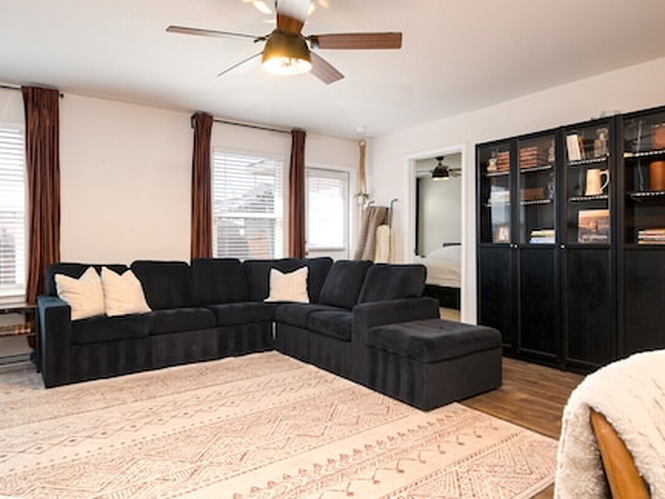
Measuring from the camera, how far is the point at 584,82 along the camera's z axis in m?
4.32

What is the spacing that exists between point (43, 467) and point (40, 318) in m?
1.78

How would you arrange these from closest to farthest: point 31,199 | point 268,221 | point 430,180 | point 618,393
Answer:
point 618,393 < point 31,199 < point 268,221 < point 430,180

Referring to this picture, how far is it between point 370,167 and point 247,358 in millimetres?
3523

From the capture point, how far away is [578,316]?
410cm

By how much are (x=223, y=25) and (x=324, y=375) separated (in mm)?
2872

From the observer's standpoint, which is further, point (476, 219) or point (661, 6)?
point (476, 219)

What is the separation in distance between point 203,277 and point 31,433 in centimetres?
236

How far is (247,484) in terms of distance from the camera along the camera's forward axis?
2.26 meters

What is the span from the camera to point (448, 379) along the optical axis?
10.8 feet

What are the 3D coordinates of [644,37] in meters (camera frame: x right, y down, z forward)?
(2.30, -1.57, 3.40)

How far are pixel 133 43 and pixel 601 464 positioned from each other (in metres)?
3.83

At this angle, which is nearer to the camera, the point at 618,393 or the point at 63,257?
the point at 618,393

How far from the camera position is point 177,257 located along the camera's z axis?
5291mm

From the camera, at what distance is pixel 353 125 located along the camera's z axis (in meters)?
5.97

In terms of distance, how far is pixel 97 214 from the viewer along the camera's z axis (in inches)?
186

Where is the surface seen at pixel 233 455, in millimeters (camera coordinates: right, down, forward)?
(-552, 1135, 2554)

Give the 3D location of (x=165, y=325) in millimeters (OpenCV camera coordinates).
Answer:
(-1530, 692, 4174)

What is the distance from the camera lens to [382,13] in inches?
117

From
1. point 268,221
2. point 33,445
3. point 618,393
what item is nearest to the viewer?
point 618,393

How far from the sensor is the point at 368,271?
181 inches

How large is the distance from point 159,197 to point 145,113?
3.11ft
